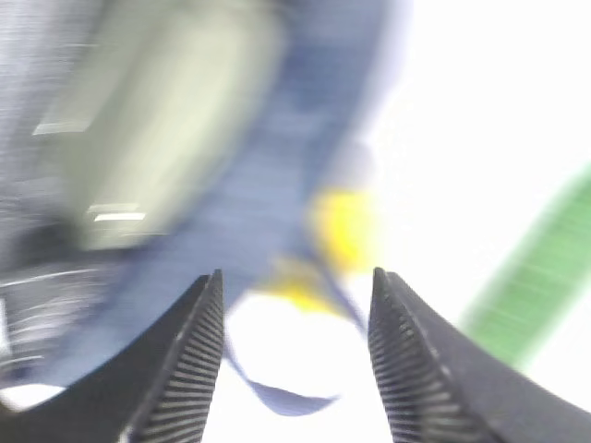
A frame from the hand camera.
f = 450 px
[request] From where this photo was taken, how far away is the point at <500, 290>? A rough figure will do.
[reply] around 8 inches
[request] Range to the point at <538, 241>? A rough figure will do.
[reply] around 8 inches
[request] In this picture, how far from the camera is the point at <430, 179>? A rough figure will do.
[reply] around 9 inches
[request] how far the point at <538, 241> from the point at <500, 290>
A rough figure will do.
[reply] around 1 inch
